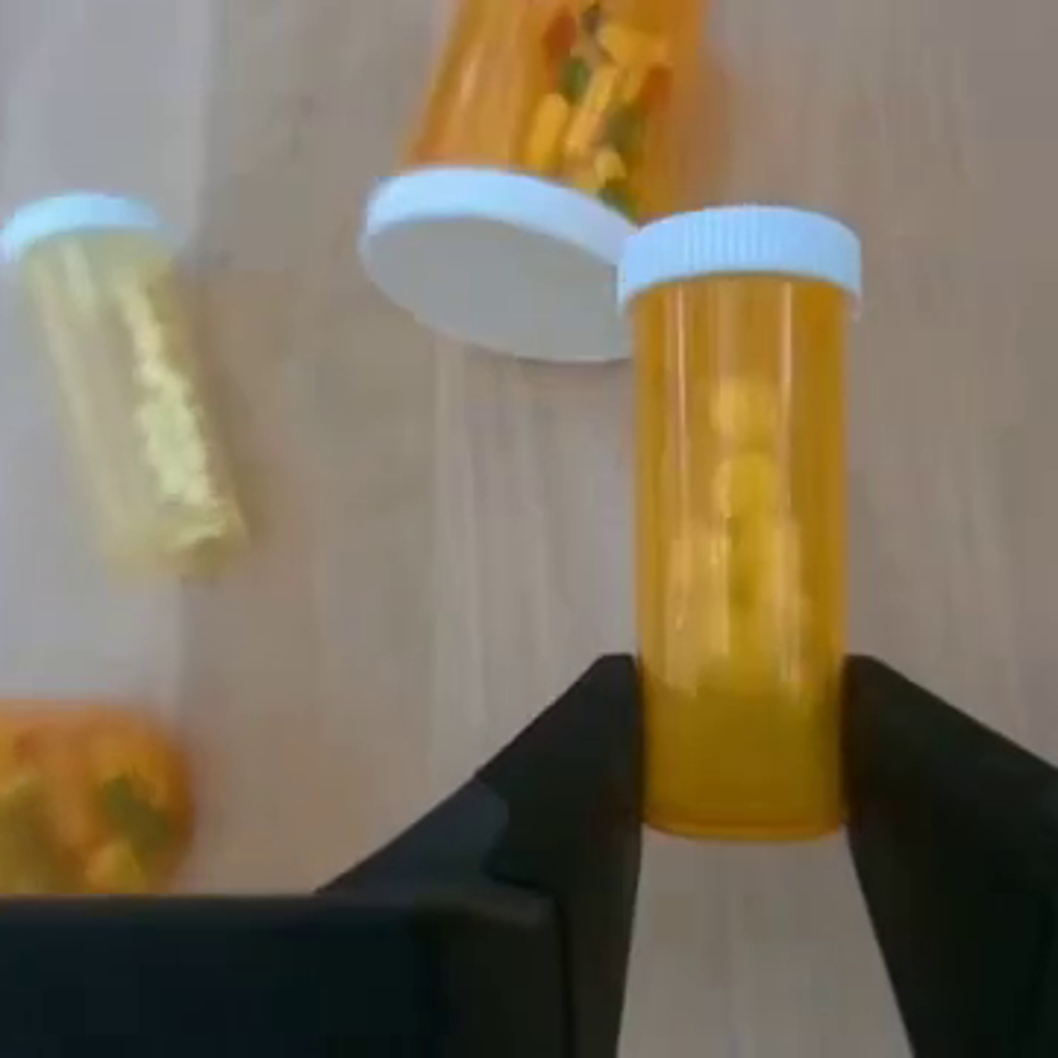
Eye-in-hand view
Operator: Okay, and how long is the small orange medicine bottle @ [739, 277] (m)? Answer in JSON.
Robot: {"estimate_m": 0.061}
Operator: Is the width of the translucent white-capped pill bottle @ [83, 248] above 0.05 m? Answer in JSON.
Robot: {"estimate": false}
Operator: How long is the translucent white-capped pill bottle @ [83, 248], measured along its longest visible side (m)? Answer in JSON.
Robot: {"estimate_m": 0.066}
